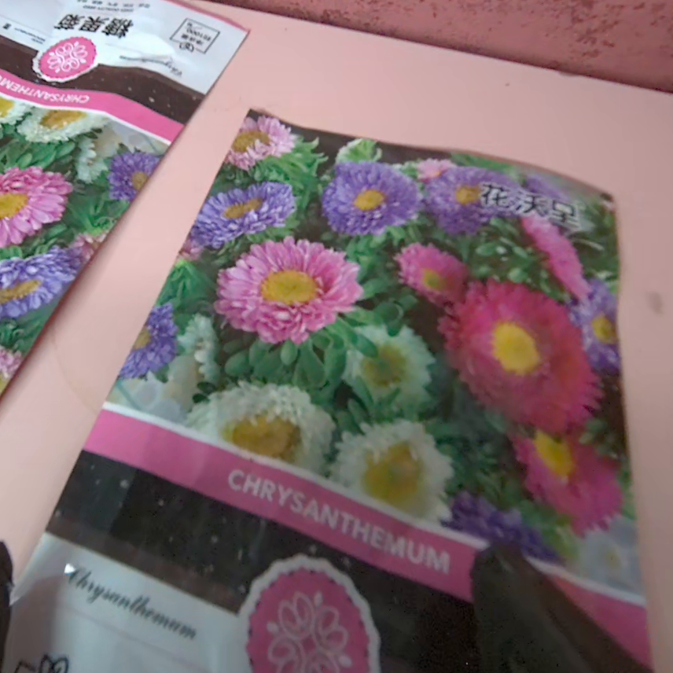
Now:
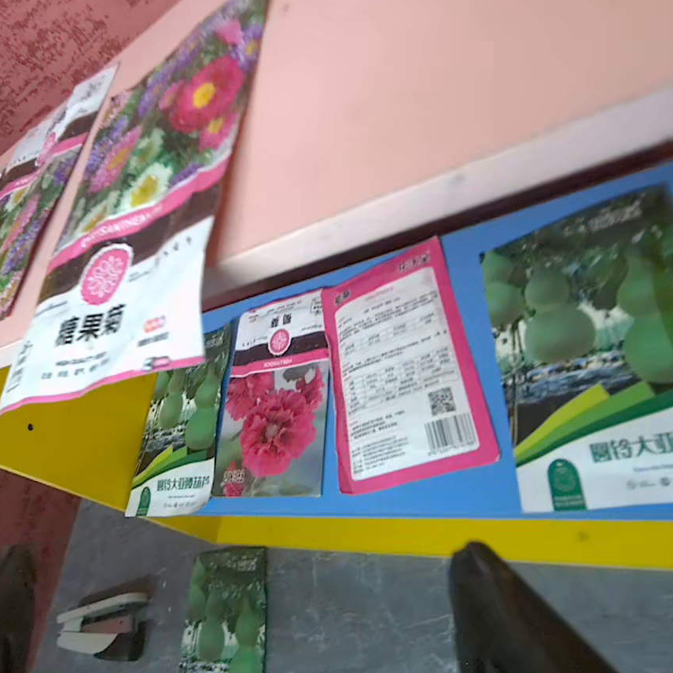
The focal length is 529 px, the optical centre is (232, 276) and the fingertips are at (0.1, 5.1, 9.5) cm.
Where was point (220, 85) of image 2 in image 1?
[551, 360]
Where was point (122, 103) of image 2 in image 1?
[275, 143]
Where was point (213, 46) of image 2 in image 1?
[524, 253]
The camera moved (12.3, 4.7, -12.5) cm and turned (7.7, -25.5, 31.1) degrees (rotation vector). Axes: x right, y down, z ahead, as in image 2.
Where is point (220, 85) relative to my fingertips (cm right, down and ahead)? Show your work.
Match in image 1: (551, 360)
Lens distortion: small
Without the rotation = (551, 360) rotated by (-7.7, 25.5, -31.1) degrees = (1049, 130)
Parallax in x = 1049 - 220 = 829 px
Pixels from centre = 1049 - 232 = 817 px
Depth = (focal length × move right - pixels from centre × move ahead) / parallax = (529 × 12.3 - 817 × (-12.5)) / 829 = (6506.7 - (-10212.5)) / 829 = 16719.2 / 829 = 20.2 cm
Right of the camera ≈ -0.4 cm
Down from the camera ≈ -6.8 cm
From the fingertips = (right, down, depth) - fingertips = (-0.4, -6.8, 20.2) - (0.1, 5.1, 9.5) = (-0.5, -11.9, 10.7) cm
Between the fingers? no
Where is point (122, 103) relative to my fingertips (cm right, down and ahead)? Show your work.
Match in image 1: (275, 143)
Lens distortion: small
Without the rotation = (275, 143) rotated by (-7.7, 25.5, -31.1) degrees = (453, 134)
Parallax in x = 453 - 122 = 331 px
Pixels from centre = 453 - 232 = 221 px
Depth = (focal length × move right - pixels from centre × move ahead) / parallax = (529 × 12.3 - 221 × (-12.5)) / 331 = (6506.7 - (-2762.5)) / 331 = 9269.2 / 331 = 28.0 cm
Right of the camera ≈ -5.8 cm
Down from the camera ≈ -8.5 cm
From the fingertips = (right, down, depth) - fingertips = (-5.8, -8.5, 28.0) - (0.1, 5.1, 9.5) = (-5.9, -13.6, 18.5) cm
Between the fingers? no
